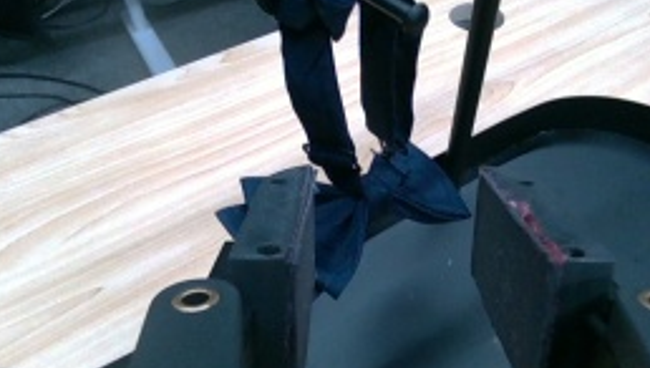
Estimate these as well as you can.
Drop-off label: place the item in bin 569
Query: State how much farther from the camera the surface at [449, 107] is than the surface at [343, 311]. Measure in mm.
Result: It's 116 millimeters deeper.
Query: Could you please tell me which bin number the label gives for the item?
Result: Bin 569.
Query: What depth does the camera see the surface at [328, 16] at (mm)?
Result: 152 millimeters.
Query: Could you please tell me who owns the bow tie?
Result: Sorry, the photo can't show that.
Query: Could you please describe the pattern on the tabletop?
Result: The tabletop has a light wood-grain pattern with streaks running along it.
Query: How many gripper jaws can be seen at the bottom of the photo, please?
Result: Two gripper jaws can be seen.
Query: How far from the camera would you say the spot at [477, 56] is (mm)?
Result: Approximately 261 millimeters.
